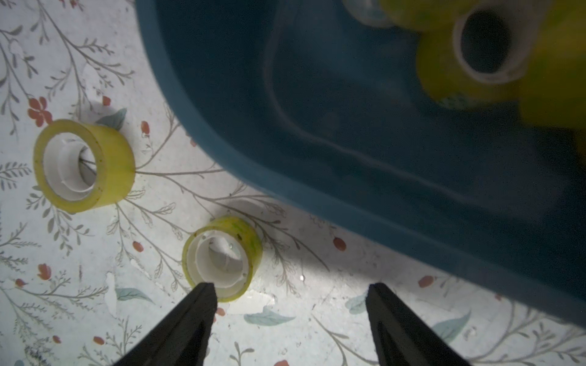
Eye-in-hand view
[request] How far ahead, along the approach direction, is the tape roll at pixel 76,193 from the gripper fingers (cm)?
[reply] 4.1 cm
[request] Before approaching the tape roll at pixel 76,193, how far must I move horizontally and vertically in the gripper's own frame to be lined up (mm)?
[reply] left 127 mm; up 27 mm
